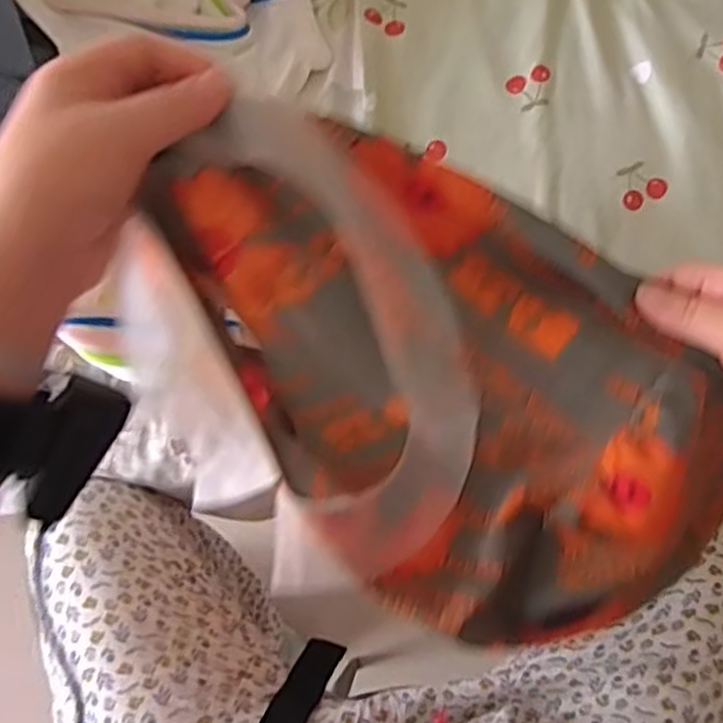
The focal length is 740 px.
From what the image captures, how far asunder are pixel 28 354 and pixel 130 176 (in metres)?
0.08

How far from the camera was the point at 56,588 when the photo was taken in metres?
0.60

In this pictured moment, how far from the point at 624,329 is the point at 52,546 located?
48.1cm

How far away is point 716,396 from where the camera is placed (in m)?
0.34

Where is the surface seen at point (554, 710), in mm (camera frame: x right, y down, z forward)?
(150, 267, 544)

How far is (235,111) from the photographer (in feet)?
1.12

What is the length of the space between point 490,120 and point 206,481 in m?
0.44

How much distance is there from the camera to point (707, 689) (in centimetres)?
51.5

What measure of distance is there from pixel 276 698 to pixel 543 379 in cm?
34.3

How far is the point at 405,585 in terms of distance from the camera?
1.312ft

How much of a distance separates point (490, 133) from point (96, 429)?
0.47m

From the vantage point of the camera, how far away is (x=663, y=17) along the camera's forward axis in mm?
691

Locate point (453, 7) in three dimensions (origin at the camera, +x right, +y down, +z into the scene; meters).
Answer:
(0.097, -0.347, 0.727)

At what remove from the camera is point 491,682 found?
1.798ft

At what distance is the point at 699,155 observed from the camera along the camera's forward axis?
641 mm

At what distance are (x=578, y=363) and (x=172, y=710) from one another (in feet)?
1.26

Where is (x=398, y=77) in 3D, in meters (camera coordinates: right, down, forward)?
(0.041, -0.269, 0.709)

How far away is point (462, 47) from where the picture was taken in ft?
2.33
